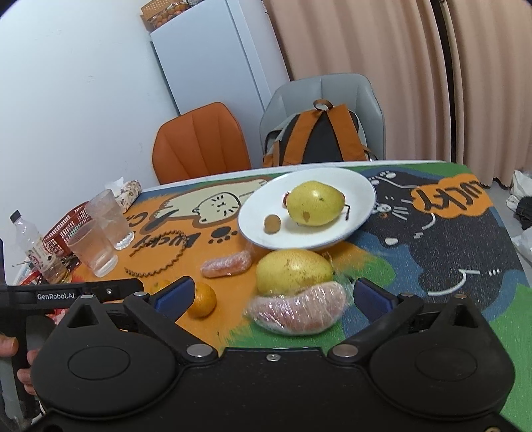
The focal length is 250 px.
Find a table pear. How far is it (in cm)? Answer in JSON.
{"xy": [294, 271], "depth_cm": 23.7}
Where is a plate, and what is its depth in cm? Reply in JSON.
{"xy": [256, 213], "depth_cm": 39.7}
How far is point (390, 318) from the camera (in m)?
0.071
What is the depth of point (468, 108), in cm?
103.1
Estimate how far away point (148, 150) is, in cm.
108.3
